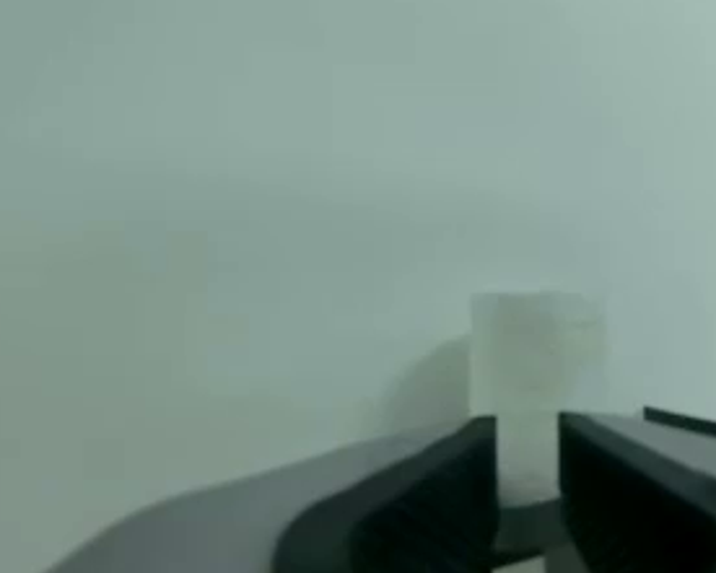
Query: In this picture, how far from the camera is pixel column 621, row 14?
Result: 34 cm
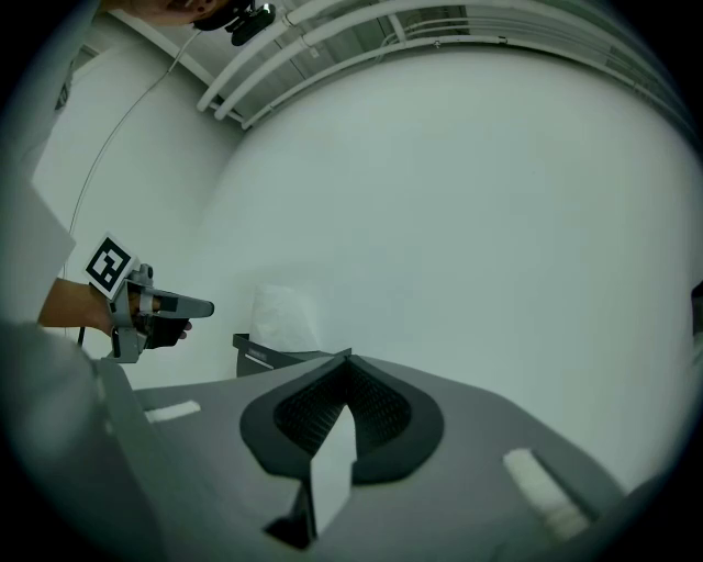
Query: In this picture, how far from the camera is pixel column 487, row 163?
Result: 26 cm
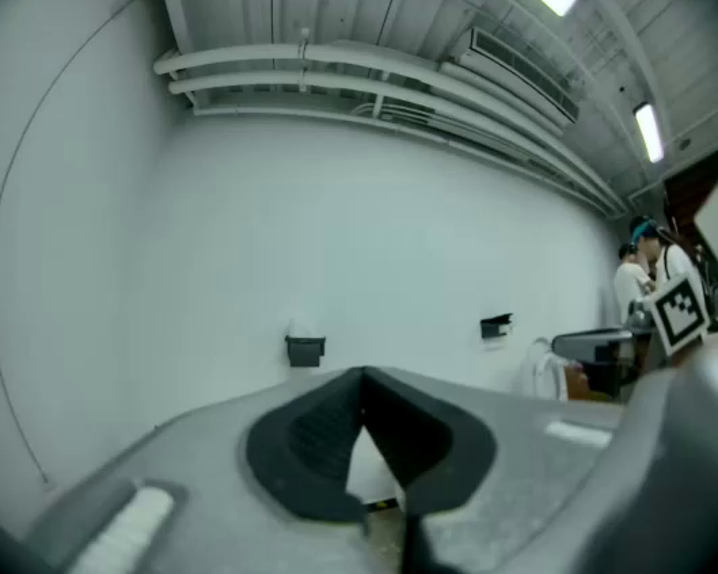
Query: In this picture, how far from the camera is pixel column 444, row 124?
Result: 144 cm
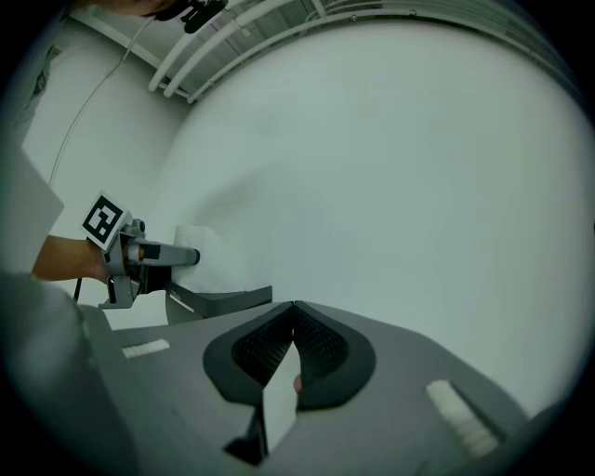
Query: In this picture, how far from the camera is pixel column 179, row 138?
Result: 73 cm
